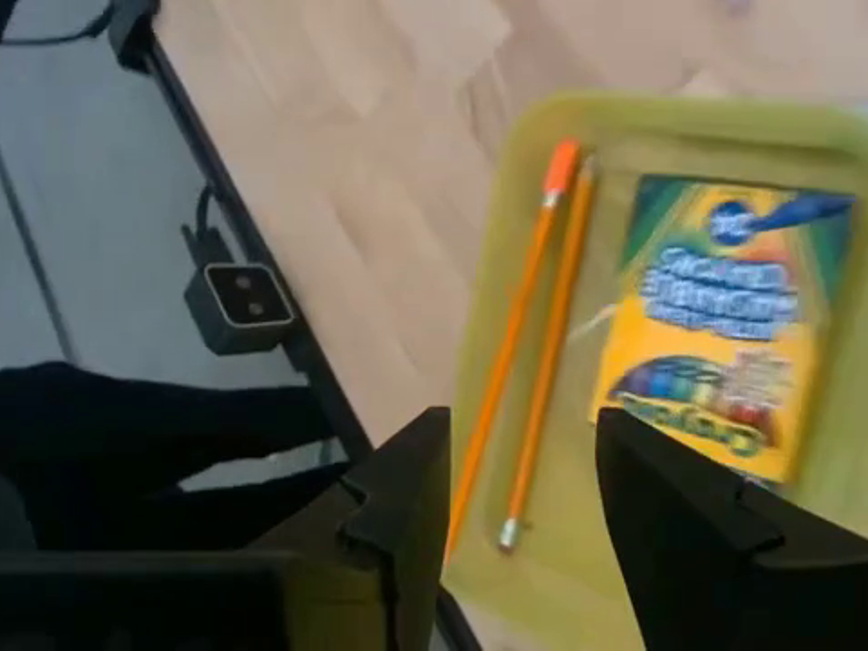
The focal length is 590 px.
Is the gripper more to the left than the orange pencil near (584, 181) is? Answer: yes
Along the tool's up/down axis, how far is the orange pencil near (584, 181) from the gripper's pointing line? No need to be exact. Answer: Just 3 centimetres up.
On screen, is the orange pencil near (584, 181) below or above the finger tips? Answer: The orange pencil near (584, 181) appears above the finger tips in the picture.
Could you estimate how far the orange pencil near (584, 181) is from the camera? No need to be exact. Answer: Close to 25 centimetres.
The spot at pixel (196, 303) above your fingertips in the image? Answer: Yes.
